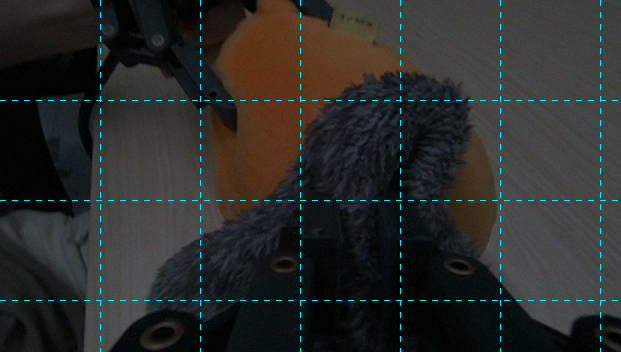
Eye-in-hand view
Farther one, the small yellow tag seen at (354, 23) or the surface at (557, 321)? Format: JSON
{"estimate": "surface at (557, 321)"}
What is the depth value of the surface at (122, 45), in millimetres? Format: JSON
{"estimate_mm": 161}
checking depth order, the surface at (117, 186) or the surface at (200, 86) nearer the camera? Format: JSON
{"estimate": "surface at (200, 86)"}
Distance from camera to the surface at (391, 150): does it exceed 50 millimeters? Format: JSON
{"estimate": true}
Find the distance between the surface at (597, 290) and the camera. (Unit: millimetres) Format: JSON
{"estimate_mm": 195}
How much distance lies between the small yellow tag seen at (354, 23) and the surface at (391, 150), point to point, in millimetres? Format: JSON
{"estimate_mm": 79}
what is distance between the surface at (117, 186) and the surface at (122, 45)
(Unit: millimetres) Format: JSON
{"estimate_mm": 144}
